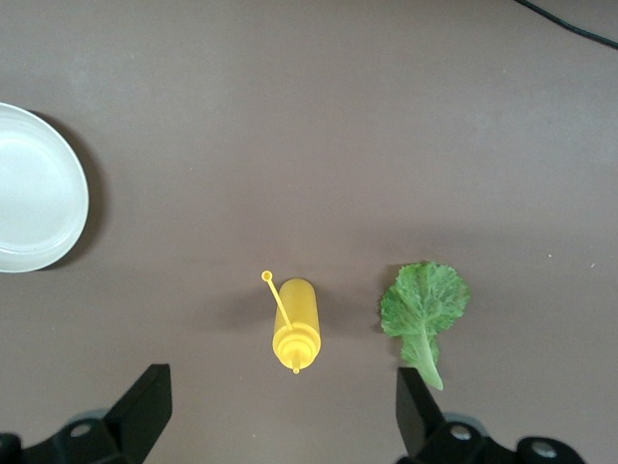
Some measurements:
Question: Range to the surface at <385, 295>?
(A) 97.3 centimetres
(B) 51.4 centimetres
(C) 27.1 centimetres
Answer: (B)

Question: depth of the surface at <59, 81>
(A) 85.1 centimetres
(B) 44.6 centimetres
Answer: (B)

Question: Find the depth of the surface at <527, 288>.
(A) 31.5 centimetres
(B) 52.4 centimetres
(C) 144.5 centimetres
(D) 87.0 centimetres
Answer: (B)

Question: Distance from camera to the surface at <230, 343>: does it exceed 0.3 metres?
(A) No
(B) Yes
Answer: (B)

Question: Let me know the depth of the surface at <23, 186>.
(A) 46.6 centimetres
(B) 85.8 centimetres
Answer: (A)

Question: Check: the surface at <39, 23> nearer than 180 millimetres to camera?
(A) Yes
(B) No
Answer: (B)

